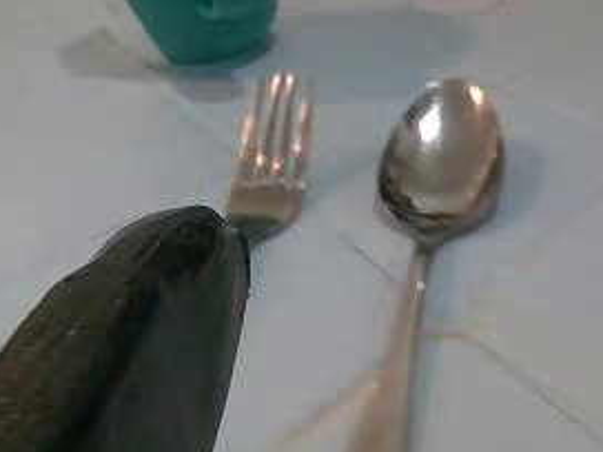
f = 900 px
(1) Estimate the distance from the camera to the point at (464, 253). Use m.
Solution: approximately 0.268 metres
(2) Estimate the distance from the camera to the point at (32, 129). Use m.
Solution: approximately 0.373 metres
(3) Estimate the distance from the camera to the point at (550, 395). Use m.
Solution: approximately 0.215 metres
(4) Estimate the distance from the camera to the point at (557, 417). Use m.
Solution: approximately 0.208 metres
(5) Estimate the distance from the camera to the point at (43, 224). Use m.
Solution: approximately 0.311 metres
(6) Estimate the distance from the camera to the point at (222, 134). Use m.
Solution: approximately 0.350 metres
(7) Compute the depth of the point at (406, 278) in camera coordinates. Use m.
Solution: approximately 0.261 metres
